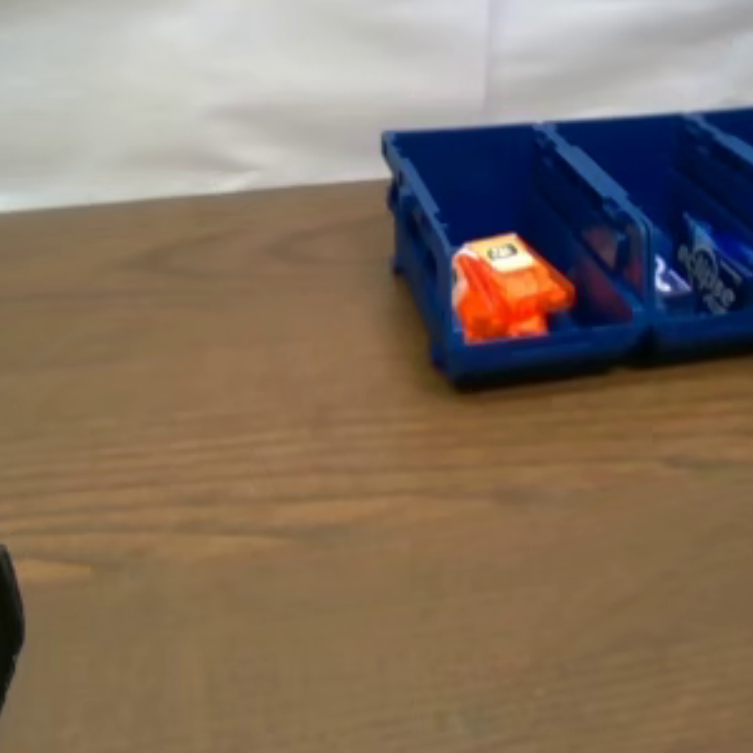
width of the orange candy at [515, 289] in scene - 6 cm
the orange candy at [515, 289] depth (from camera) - 41 cm
